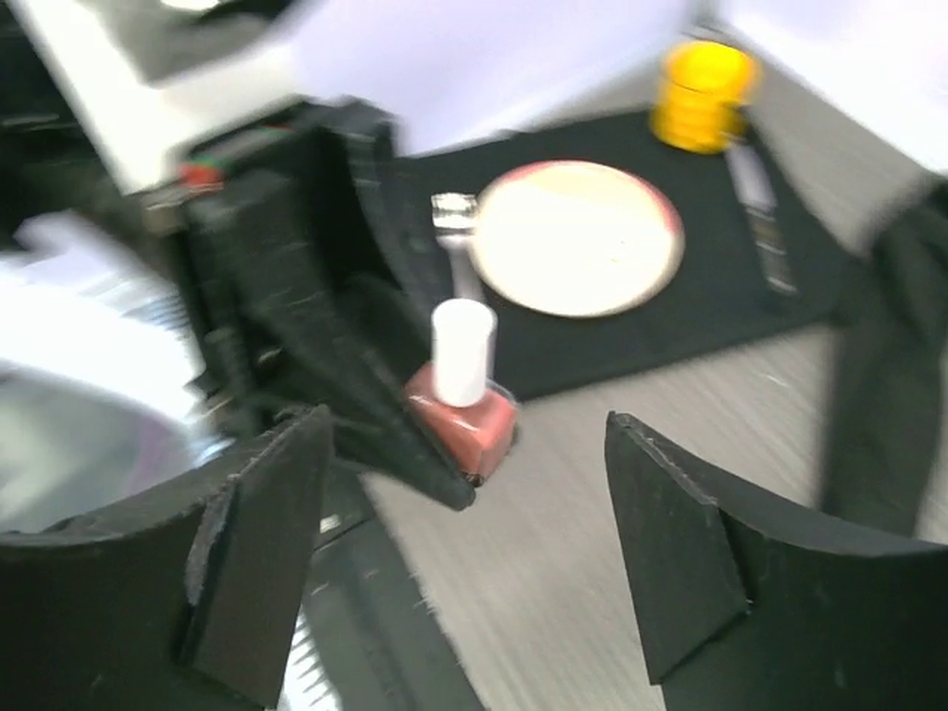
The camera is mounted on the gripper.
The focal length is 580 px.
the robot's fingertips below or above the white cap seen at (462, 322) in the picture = below
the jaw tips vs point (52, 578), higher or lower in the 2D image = higher
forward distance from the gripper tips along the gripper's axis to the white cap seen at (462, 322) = 1.0 in
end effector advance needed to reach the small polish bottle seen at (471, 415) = 0.7 in
